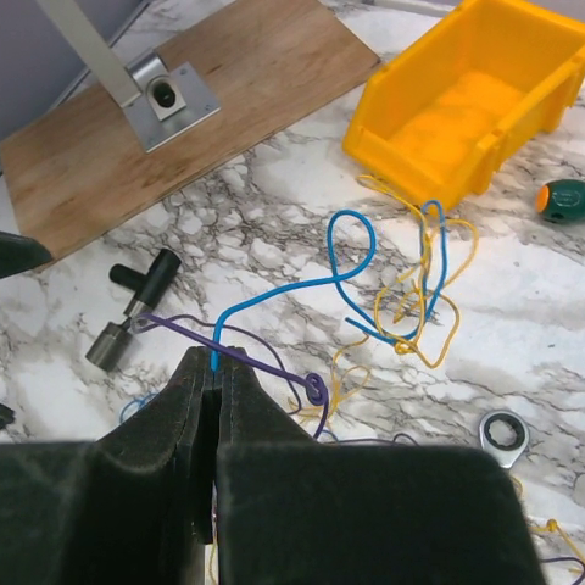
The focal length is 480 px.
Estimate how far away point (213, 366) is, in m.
0.122
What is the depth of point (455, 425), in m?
0.354
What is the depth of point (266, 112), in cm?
51.8
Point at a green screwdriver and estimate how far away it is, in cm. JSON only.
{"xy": [564, 201], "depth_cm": 37.0}
